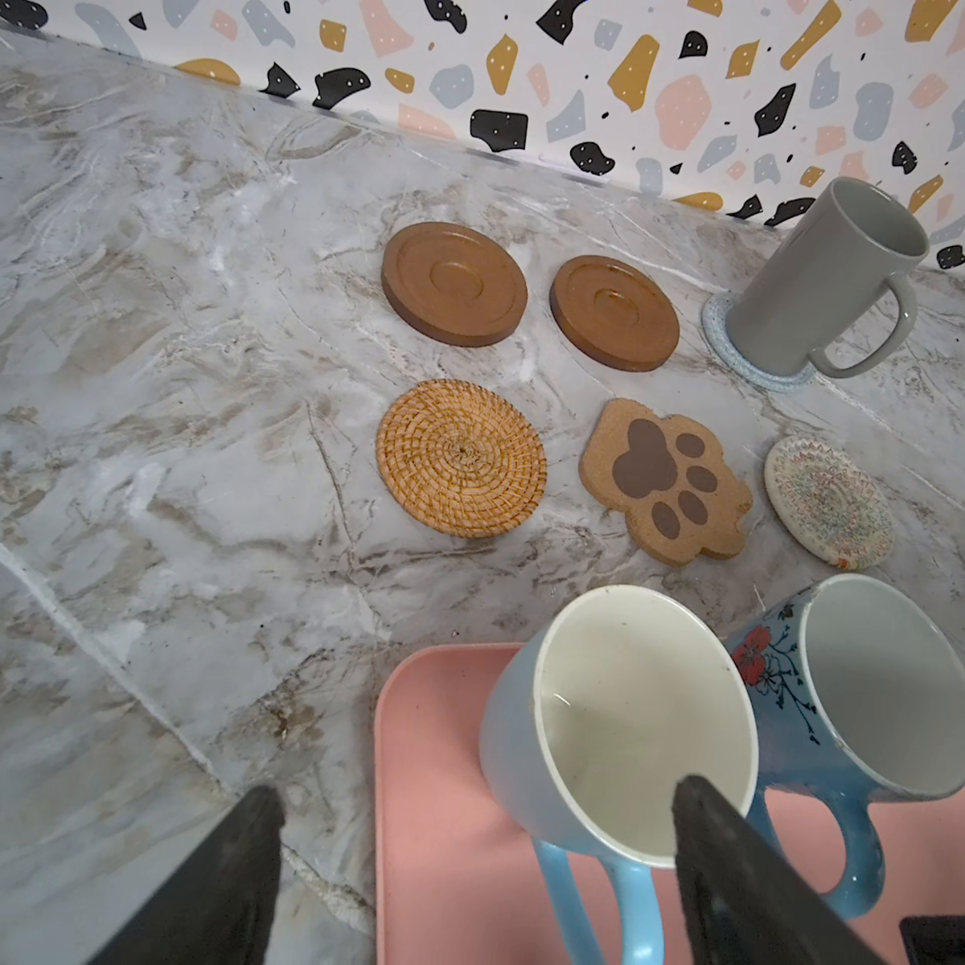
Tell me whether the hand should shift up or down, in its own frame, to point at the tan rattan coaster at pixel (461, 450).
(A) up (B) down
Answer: (B) down
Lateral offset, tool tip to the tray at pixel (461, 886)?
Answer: Left by 0.6 cm
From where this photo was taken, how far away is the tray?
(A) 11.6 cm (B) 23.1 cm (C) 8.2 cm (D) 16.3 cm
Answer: (B) 23.1 cm
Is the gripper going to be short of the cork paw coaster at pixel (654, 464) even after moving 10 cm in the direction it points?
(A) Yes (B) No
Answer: (A) Yes
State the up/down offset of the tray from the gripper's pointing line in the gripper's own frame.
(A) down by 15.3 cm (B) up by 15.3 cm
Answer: (A) down by 15.3 cm
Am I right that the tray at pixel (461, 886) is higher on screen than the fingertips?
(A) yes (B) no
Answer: (B) no
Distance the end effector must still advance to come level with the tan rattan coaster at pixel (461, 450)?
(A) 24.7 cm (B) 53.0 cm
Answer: (A) 24.7 cm
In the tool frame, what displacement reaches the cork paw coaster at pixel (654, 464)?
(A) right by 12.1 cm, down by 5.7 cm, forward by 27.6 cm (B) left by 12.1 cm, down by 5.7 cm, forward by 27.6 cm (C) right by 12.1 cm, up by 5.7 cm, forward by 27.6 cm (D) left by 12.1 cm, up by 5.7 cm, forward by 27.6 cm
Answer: (A) right by 12.1 cm, down by 5.7 cm, forward by 27.6 cm
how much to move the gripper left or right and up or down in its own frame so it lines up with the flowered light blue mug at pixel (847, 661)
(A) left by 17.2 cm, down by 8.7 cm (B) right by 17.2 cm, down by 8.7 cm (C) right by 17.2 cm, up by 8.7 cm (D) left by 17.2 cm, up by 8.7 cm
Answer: (B) right by 17.2 cm, down by 8.7 cm
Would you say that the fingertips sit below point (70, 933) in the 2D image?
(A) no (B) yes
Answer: (A) no
